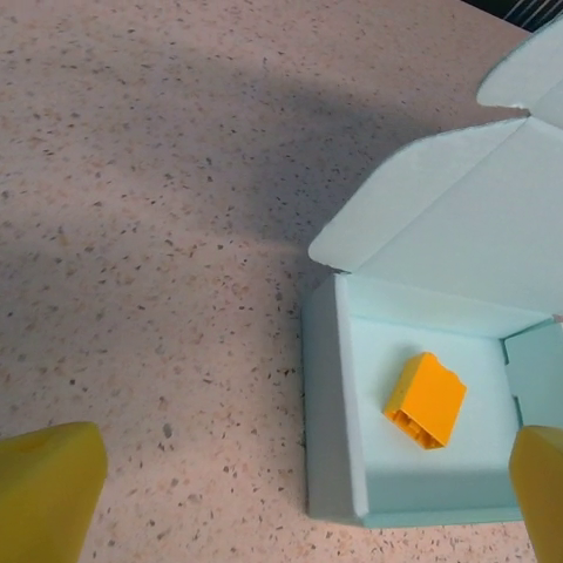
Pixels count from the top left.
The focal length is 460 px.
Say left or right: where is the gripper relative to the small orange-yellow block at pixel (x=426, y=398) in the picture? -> Left
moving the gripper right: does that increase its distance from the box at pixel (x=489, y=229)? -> No
